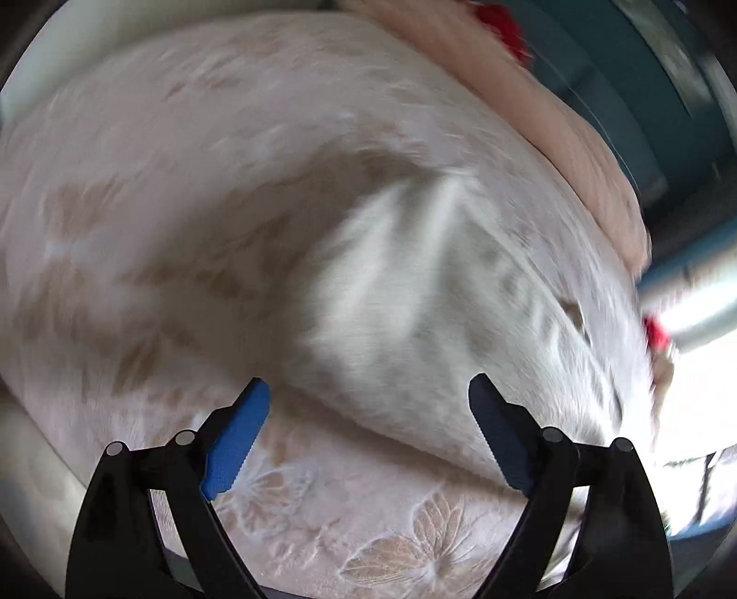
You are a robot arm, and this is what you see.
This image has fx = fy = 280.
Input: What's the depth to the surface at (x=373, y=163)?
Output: 25.2 cm
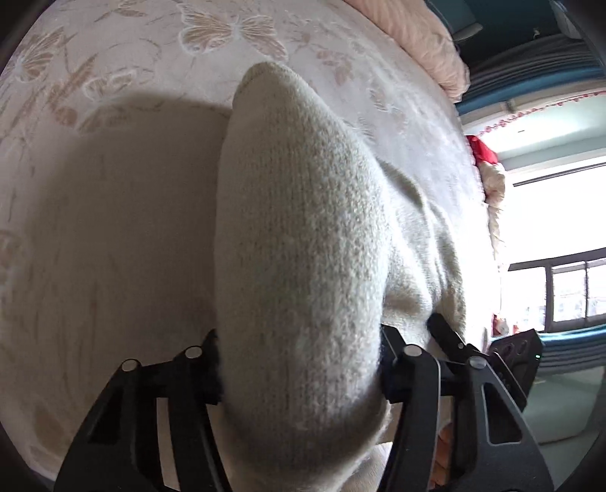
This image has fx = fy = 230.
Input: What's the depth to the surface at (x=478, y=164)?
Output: 132.1 cm
